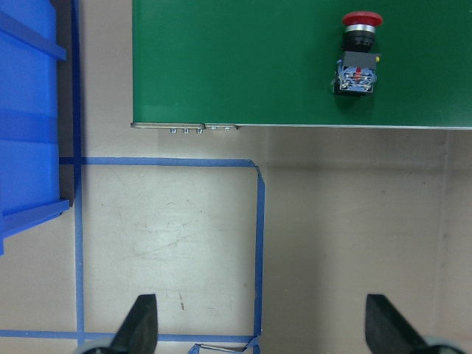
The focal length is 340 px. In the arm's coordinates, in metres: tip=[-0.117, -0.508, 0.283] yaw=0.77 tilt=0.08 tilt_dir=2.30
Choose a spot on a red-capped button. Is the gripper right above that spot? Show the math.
Red-capped button: at (358, 18)
Going straight down, the gripper lands at: (248, 214)
Error right in the image ≈ 0.111 m
Error up in the image ≈ 0.210 m
Image right, in the arm's axes = (cos(yaw), sin(yaw)) = (cos(0.77), sin(0.77)) = (0.718, 0.696)
Image up, in the arm's axes = (-sin(yaw), cos(yaw)) = (-0.696, 0.718)
Move = error right · image right + error up · image up = 0.111 · (0.718, 0.696) + 0.210 · (-0.696, 0.718) = (-0.066, 0.228) m
Goal = tip + move = (-0.117, -0.508) + (-0.066, 0.228) = (-0.183, -0.280) m
Length of the move = √((-0.066)² + 0.228²) = 0.237 m
Lined up (within 0.02 m)? 0.237 ≥ 0.02, so no
